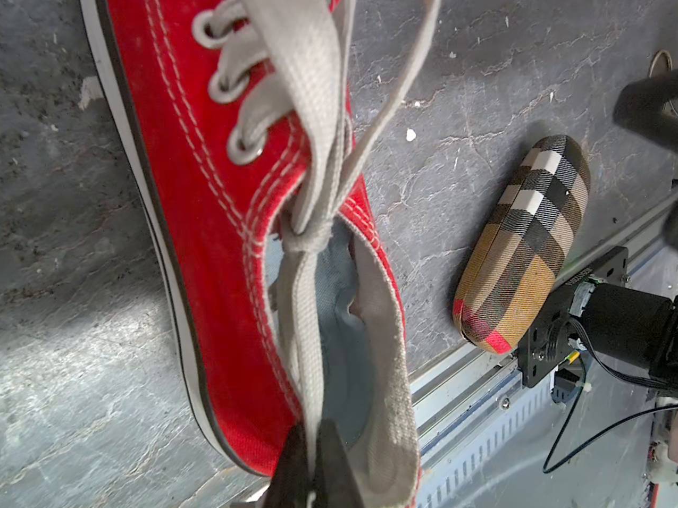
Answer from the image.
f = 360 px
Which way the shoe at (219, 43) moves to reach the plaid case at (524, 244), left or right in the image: right.
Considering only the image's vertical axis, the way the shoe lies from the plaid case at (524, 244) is up.
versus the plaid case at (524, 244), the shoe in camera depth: closer
